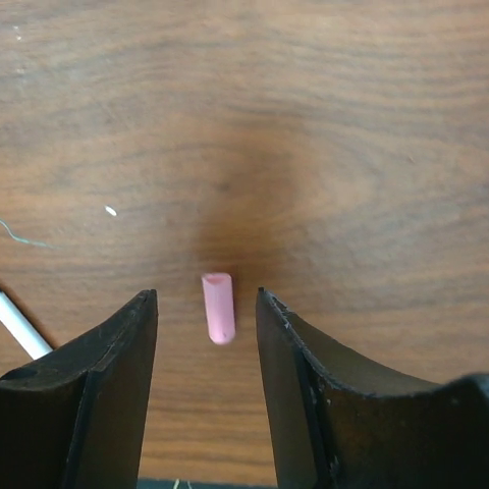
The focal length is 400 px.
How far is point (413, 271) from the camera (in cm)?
17.2
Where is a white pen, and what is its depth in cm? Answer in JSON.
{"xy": [0, 305], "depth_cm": 19.6}
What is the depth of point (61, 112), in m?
0.167
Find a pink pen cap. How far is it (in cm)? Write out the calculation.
Position in the image: (217, 284)
Opposite edges: (216, 273), (222, 343)
Size in the image = √((222 - 216)² + (343 - 273)²) = 70 px
Real size ≈ 3.3 cm
Depth = focal length × real size / size in the image = 400 × 3.3 / 70 = 18.9 cm
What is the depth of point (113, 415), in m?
0.084
